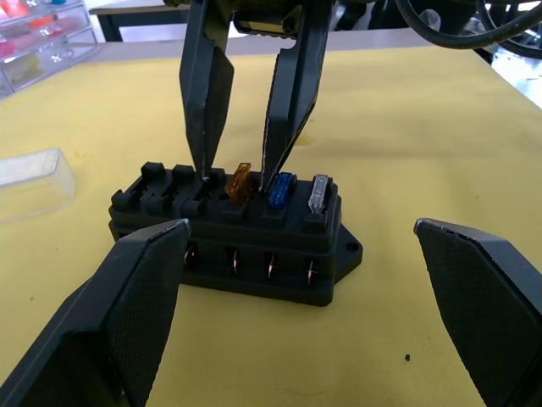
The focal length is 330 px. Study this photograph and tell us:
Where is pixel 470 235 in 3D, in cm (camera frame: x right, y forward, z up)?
(4.9, 7.8, -0.8)

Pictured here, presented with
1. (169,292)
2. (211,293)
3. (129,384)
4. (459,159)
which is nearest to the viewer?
(129,384)

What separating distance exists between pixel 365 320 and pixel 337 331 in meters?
0.011

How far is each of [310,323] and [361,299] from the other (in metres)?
0.023

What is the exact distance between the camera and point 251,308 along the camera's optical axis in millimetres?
131

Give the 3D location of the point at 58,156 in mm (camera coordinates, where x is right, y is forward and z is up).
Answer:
(-128, 202, 28)

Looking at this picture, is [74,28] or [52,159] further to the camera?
[74,28]

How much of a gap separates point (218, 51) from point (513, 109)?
0.243 metres

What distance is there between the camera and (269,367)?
108 mm

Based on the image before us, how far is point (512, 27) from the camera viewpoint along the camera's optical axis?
11.6 centimetres

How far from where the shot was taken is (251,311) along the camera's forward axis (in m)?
0.129

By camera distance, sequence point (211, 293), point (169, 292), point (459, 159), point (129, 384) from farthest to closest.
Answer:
point (459, 159), point (211, 293), point (169, 292), point (129, 384)

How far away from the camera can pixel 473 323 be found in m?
0.073

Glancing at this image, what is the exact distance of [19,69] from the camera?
446 mm

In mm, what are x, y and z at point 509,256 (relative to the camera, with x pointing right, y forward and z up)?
(51, 69, -12)

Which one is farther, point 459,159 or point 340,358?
point 459,159

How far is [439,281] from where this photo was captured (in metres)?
0.090

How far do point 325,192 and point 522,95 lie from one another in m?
0.253

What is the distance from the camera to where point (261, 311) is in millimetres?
129

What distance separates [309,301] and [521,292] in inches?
3.00

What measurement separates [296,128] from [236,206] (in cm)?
3.7

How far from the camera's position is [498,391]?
65 mm

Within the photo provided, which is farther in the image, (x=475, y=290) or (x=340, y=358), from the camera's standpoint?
(x=340, y=358)
